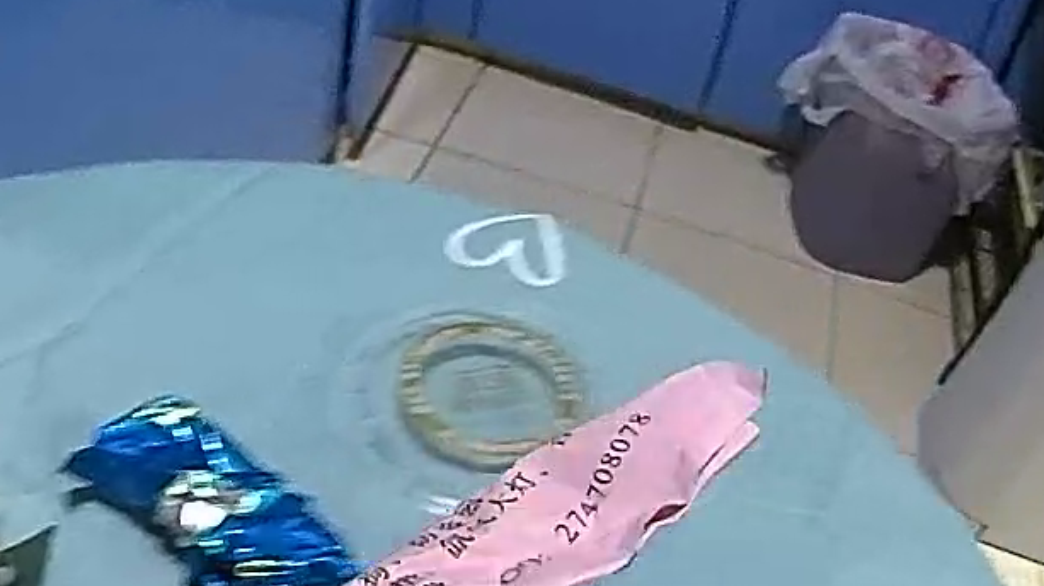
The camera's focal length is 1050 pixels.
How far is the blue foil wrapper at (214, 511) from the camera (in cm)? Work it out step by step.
Real size: about 3.4 cm
Edge pixels: (176, 558), (258, 460)
Size in pixels = sqrt((258 - 176)^2 + (558 - 460)^2) = 128 px
Distance = focal length * real size / size in pixels = 1050 * 3.4 / 128 = 27.9 cm
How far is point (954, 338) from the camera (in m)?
1.31
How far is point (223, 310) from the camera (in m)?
0.35
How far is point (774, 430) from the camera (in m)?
0.33
